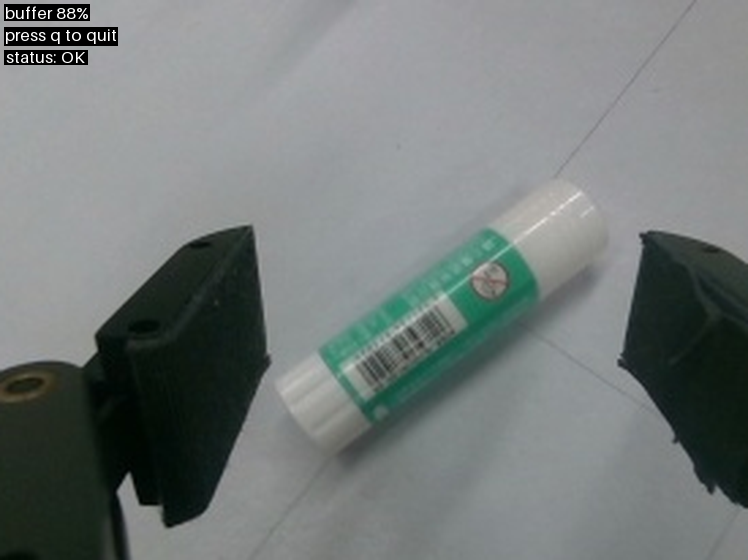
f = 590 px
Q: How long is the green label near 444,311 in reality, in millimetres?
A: 55 millimetres.
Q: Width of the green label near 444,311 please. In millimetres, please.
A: 23 millimetres.
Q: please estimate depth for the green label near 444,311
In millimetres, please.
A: 150 millimetres.
